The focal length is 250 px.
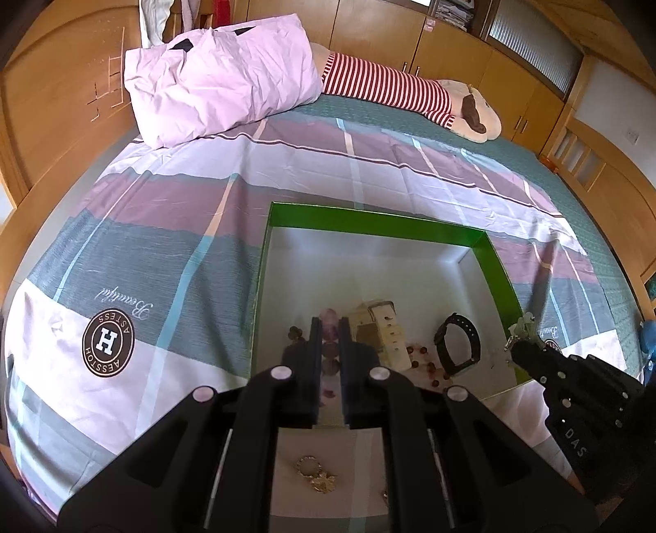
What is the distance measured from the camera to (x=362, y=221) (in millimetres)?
275

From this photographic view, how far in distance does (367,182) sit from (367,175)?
0.94 inches

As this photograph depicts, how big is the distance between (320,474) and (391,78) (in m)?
1.090

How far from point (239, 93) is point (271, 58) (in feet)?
0.558

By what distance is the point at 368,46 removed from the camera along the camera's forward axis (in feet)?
2.653

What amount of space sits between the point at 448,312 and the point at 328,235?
0.591ft

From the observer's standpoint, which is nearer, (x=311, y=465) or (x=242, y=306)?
(x=311, y=465)

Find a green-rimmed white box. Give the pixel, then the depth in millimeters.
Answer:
[371, 219], 273 millimeters

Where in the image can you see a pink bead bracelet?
(330,317)

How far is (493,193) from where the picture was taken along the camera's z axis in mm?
536

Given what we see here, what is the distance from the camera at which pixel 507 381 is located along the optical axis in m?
0.215

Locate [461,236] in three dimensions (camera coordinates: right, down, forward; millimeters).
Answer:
(178, -32, 301)

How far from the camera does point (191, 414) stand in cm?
5.6

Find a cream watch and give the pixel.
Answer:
[379,332]

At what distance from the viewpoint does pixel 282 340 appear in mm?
236

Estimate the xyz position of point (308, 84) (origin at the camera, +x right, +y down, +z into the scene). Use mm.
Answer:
(-54, -499, 585)

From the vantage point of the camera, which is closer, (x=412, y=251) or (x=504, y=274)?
(x=504, y=274)

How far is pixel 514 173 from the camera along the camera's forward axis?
0.623 meters

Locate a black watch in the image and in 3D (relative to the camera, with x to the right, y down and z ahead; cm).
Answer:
(457, 342), at (15.8, 9.9, 26.6)

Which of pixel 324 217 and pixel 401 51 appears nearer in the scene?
pixel 324 217

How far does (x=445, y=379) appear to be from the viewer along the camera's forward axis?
22.9 cm
